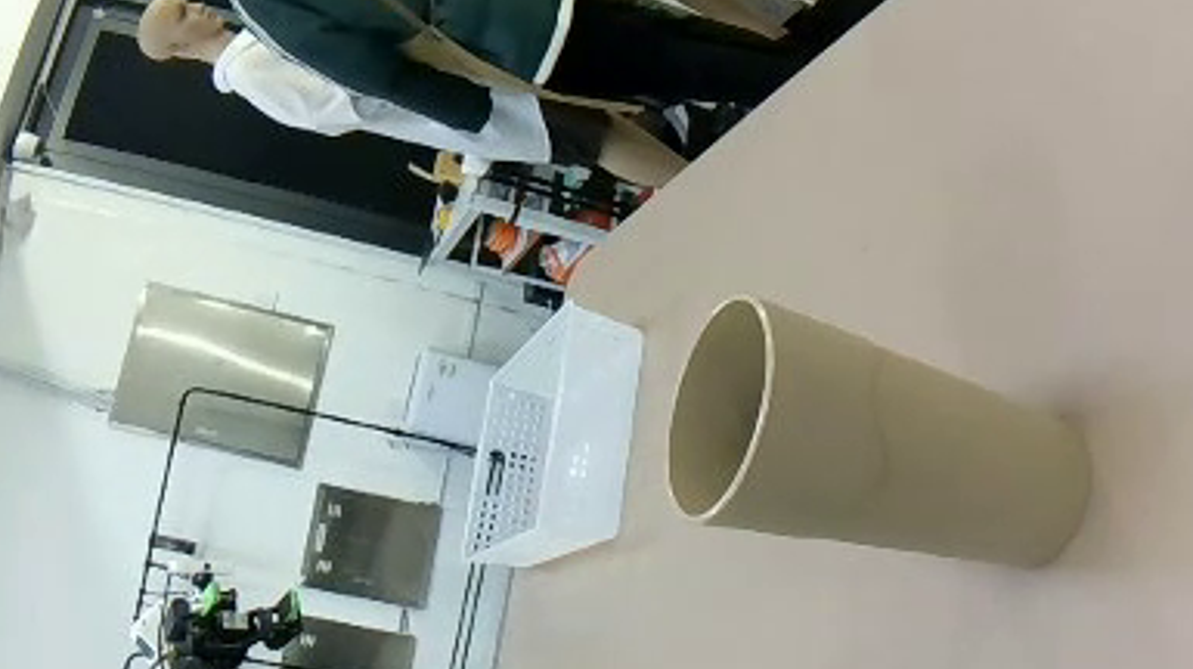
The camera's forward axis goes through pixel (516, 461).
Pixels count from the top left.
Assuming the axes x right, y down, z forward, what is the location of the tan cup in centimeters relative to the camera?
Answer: (10.0, -1.7, 37.6)
